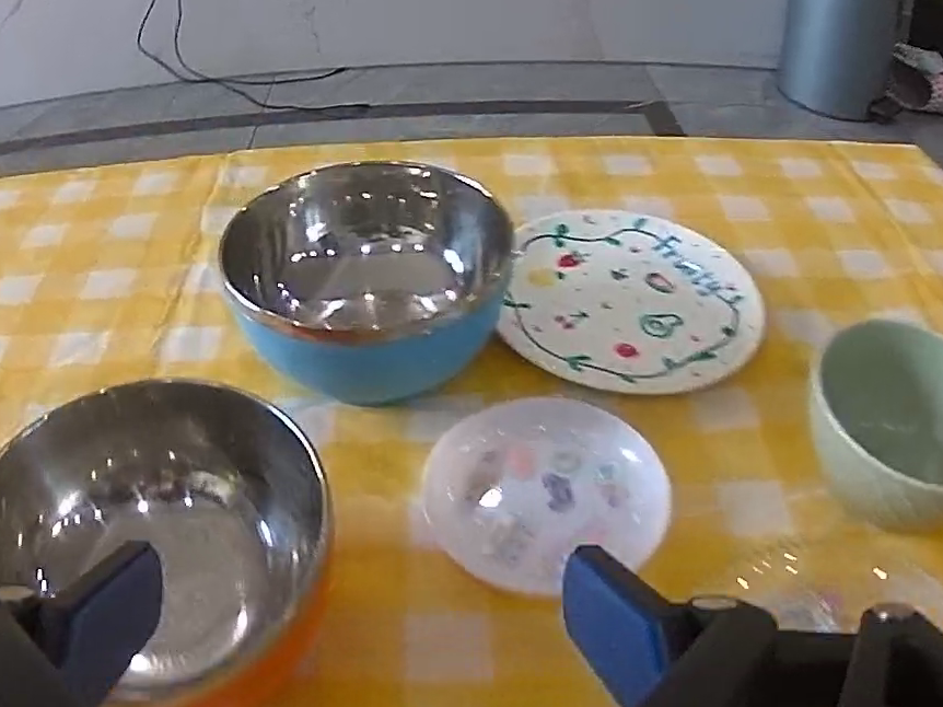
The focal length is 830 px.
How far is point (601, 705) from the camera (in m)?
0.258
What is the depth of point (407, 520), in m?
0.327
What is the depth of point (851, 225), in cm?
45.5
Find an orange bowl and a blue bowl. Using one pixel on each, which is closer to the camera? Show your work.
Orange bowl: at (138, 502), depth ≈ 28.9 cm
Blue bowl: at (368, 273), depth ≈ 38.2 cm
Depths: 28.9 < 38.2
Answer: orange bowl
